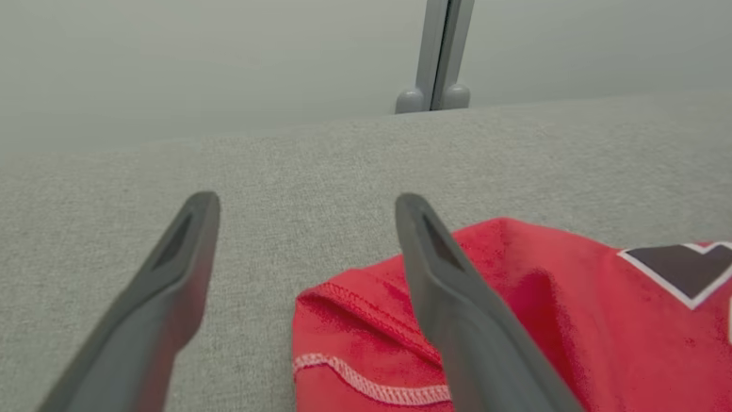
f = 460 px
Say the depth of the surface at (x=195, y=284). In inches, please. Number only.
3.2

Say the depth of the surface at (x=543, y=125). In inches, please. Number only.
14.0

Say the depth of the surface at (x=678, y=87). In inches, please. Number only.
30.1

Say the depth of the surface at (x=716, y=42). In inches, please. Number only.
28.6

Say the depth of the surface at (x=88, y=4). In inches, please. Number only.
18.8

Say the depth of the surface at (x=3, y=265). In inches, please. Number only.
8.5

